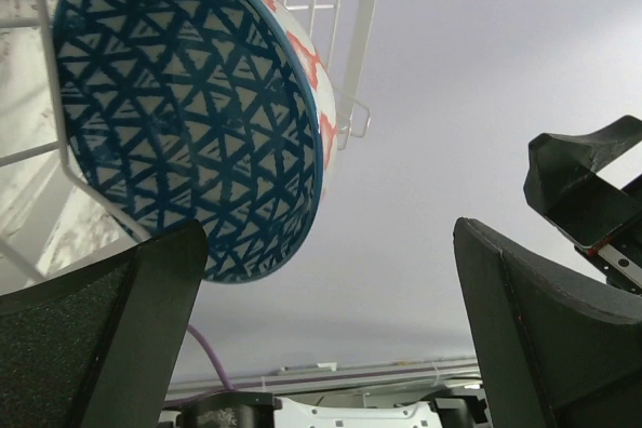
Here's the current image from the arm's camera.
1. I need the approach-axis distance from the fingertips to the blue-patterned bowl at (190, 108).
55mm
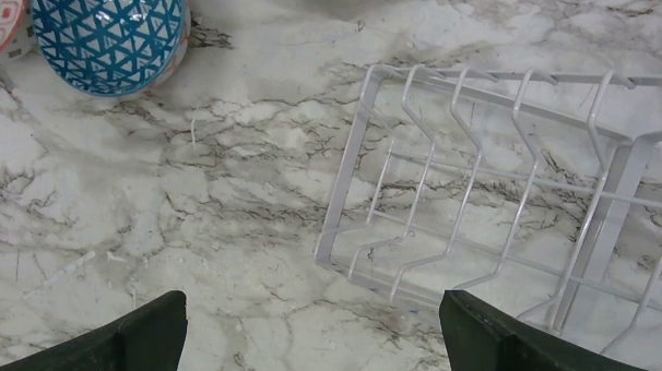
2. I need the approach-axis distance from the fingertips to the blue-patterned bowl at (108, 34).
231mm
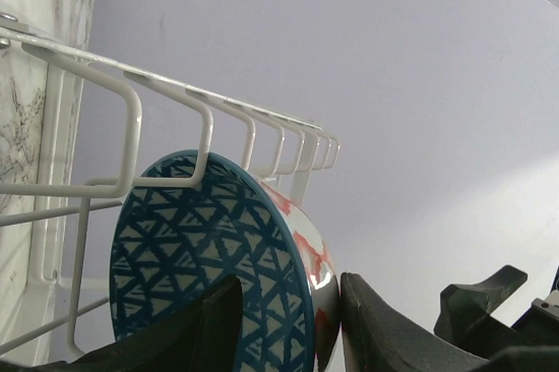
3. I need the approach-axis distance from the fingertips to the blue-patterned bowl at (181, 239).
28mm
